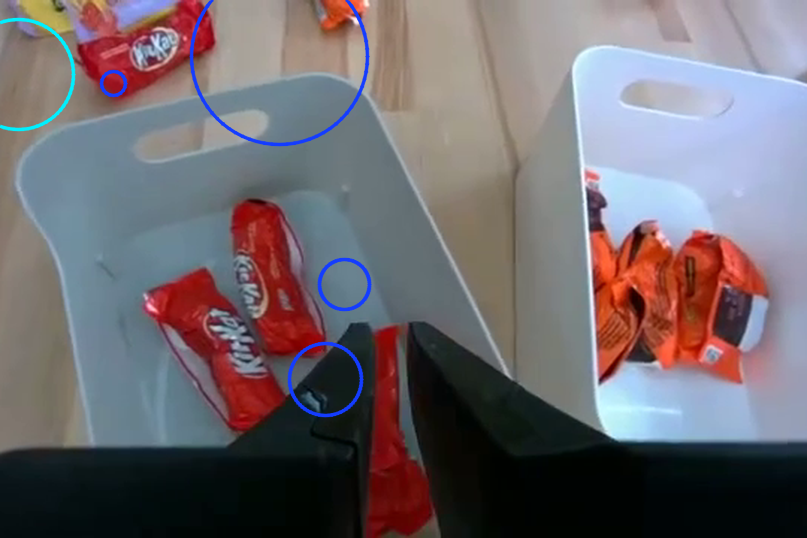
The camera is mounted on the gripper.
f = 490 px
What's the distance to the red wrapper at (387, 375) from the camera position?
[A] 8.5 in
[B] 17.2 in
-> [A] 8.5 in
